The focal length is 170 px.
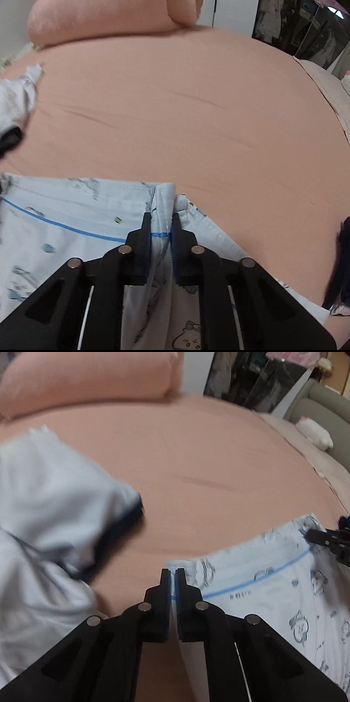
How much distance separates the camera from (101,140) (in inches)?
6.14

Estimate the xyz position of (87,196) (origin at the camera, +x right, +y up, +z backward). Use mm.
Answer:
(-71, -17, -122)

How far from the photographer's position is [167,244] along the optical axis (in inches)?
3.83

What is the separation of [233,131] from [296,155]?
0.297 ft

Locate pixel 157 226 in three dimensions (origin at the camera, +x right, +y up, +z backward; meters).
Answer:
(-0.011, -0.032, -0.101)

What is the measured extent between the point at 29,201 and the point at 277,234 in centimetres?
23.2

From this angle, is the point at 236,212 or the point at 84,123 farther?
the point at 84,123

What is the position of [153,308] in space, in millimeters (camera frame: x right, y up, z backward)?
(-12, -90, -84)

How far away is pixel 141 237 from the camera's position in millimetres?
82

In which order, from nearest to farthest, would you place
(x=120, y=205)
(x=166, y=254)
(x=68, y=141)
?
1. (x=166, y=254)
2. (x=120, y=205)
3. (x=68, y=141)

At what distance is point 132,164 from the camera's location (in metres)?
0.143

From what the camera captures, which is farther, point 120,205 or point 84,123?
point 84,123

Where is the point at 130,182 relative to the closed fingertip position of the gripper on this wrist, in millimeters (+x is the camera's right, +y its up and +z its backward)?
(-25, 33, -3)

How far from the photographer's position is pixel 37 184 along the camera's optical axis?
124 millimetres

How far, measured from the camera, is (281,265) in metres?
0.104

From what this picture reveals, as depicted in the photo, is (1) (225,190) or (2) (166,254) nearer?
(2) (166,254)

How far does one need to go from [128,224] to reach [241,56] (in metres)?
0.458

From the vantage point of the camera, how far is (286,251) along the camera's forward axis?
0.110 m

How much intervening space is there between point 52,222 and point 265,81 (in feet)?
1.271

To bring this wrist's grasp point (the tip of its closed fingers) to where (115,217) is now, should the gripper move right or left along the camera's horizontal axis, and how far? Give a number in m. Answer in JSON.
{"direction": "left", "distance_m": 0.034}

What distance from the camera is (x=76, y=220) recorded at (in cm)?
11.0

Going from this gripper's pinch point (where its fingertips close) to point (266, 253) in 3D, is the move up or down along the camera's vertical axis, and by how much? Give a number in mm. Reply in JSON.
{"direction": "down", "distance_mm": 24}

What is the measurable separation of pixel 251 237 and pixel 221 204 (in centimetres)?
3.8

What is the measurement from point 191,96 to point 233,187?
130 mm

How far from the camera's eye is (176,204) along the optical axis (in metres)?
0.120

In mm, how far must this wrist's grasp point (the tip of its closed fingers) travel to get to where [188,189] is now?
35

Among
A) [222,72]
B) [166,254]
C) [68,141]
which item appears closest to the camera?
[166,254]
